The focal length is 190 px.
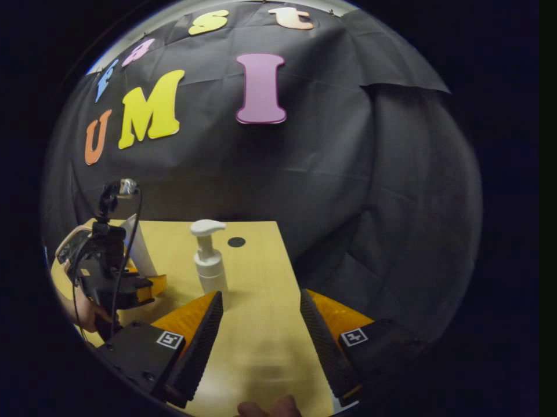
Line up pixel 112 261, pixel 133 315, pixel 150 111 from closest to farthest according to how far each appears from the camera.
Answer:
pixel 112 261 < pixel 133 315 < pixel 150 111

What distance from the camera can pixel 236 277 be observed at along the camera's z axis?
36.9 centimetres

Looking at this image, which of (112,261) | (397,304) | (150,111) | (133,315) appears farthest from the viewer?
(397,304)

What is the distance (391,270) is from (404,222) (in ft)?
0.768

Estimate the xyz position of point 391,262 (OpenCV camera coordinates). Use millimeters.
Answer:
(473, 246, 617)

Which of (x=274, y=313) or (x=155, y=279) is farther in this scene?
(x=274, y=313)

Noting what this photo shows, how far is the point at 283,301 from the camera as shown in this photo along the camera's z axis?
1.013 ft

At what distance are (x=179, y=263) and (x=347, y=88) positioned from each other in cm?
89.2

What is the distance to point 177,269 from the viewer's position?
0.366 metres

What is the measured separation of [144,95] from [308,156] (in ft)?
2.353

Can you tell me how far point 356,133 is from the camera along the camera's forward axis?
60.0cm

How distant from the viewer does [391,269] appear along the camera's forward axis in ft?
1.998

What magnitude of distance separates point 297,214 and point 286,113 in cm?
41.6

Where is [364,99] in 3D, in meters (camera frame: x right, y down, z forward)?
(0.370, -0.509, 0.560)

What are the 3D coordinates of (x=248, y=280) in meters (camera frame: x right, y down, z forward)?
(-0.064, 0.178, 0.362)

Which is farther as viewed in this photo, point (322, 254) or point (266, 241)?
point (322, 254)

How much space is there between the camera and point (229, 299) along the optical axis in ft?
0.989

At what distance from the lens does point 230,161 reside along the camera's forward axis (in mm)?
571

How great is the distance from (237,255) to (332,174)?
18.32 inches

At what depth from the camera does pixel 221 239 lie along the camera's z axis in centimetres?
52.3

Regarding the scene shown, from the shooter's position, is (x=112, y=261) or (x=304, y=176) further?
(x=304, y=176)

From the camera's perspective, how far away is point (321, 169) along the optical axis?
636 mm

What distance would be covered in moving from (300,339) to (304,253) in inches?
22.05
